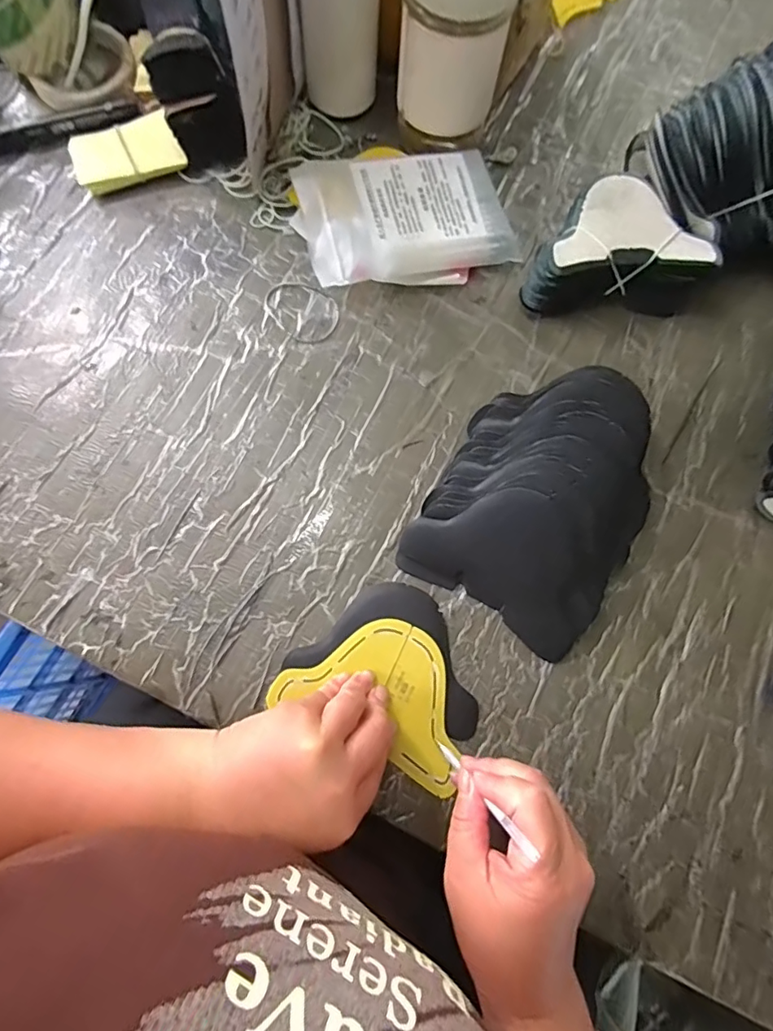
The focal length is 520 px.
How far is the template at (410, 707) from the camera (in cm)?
35.5
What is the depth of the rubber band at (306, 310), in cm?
43.6
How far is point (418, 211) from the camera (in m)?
0.414
